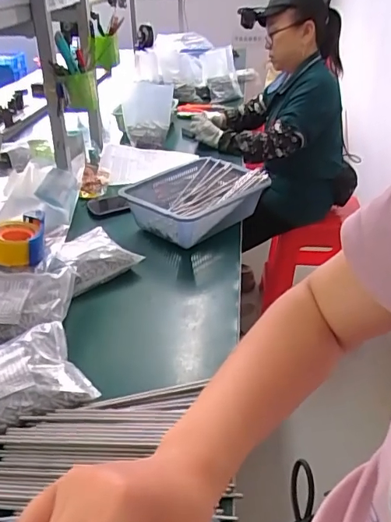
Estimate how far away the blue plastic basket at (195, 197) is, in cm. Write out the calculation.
Edge pixels: (145, 231), (263, 172)
Actual size ~ 31.0 cm
Apparent size = sqrt((263 - 145)**2 + (231 - 172)**2) = 132 px
Focal length ~ 480 px
Distance from the camera = focal length * actual size / apparent size = 480 * 31.0 / 132 = 112.7 cm
